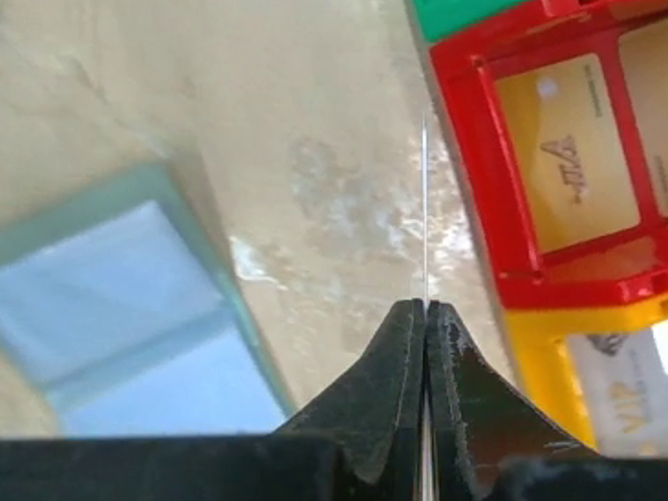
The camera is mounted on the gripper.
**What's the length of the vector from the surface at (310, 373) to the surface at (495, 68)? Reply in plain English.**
Straight-line distance, the surface at (310, 373) to the surface at (495, 68): 17.0 cm.

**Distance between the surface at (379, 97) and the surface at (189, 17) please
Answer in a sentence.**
As the crow flies, the surface at (379, 97) to the surface at (189, 17) is 9.4 cm.

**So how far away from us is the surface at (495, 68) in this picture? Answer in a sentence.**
In camera coordinates, the surface at (495, 68) has a depth of 32.9 cm.

